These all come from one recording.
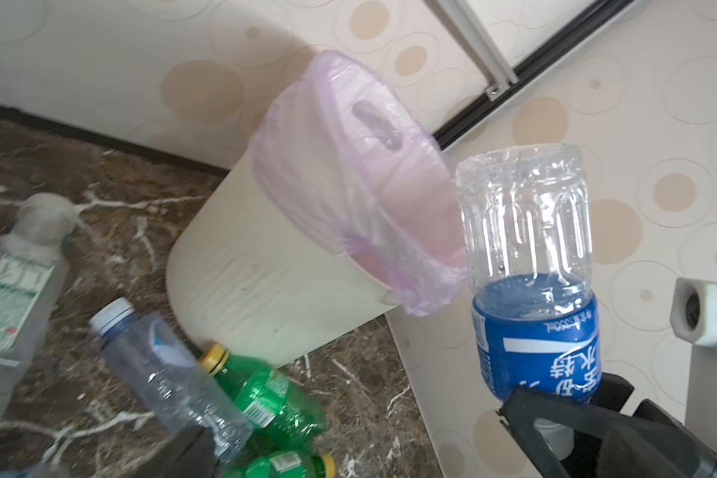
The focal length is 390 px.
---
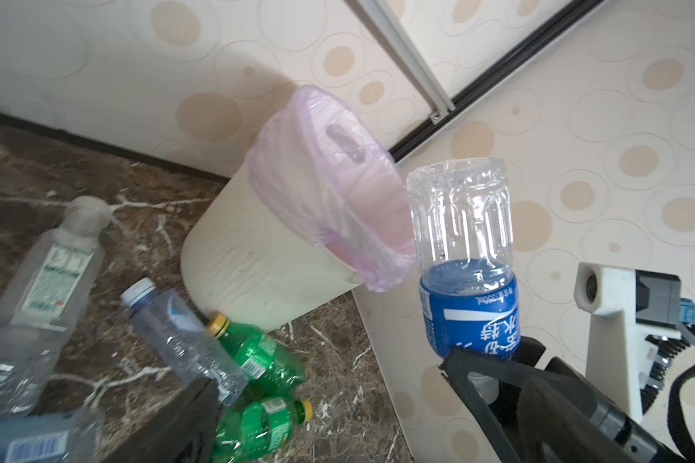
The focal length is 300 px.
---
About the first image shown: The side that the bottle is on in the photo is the left.
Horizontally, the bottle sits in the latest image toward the left.
